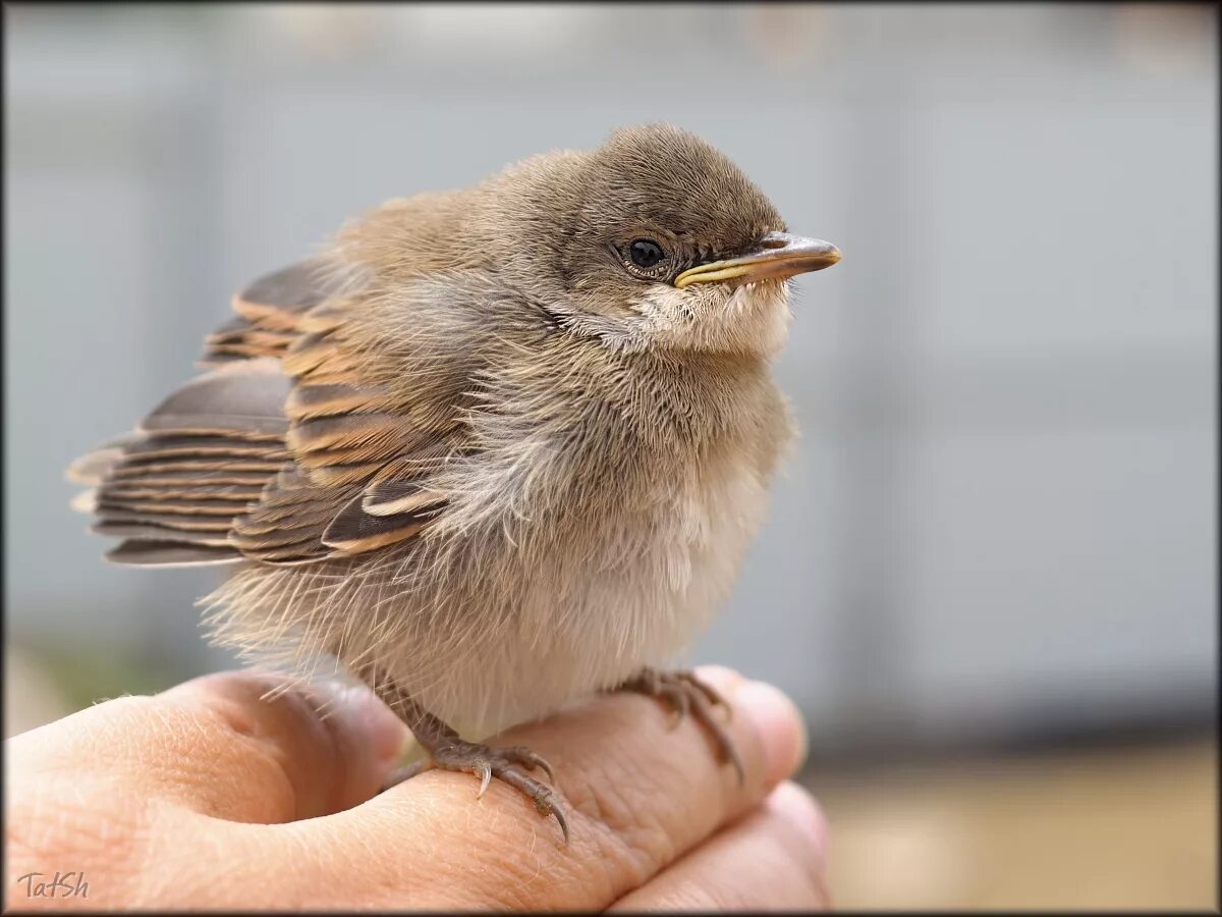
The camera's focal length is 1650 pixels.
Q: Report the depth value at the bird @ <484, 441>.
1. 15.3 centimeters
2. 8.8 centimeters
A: 1
